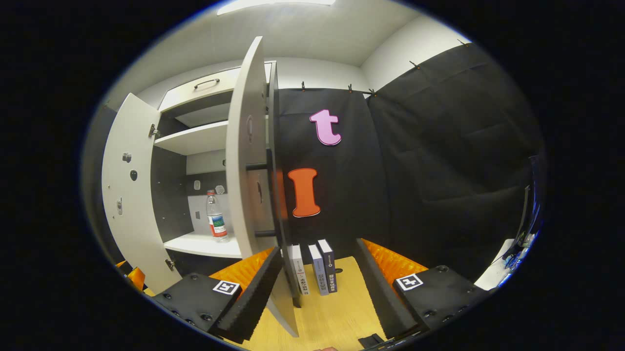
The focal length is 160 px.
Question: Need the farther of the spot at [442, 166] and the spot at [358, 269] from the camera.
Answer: the spot at [358, 269]

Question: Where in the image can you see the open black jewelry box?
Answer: no open black jewelry box in this image

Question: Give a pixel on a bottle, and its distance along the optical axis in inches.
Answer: [216, 223], 19.0 inches

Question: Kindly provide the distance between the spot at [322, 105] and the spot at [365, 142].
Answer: about 17.3 inches

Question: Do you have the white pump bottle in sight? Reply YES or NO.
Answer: NO

